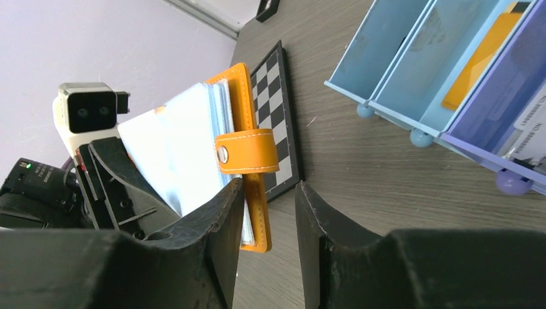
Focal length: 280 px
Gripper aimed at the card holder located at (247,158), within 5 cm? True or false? True.
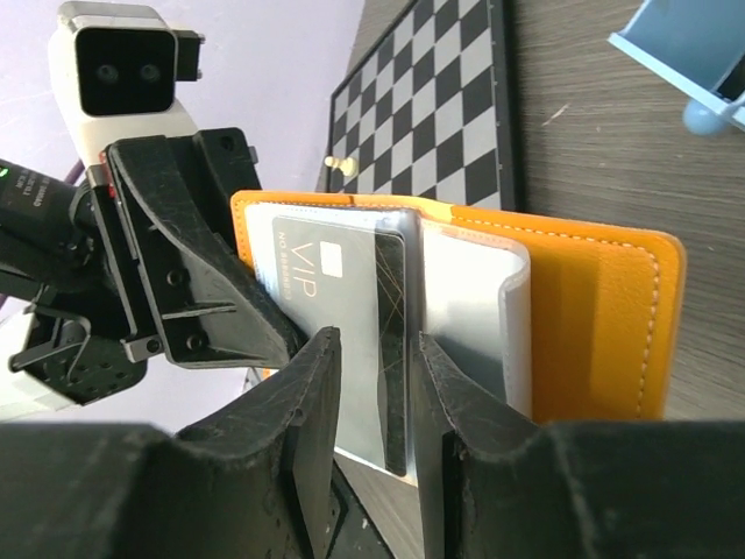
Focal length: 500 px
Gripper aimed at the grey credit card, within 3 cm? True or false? True.
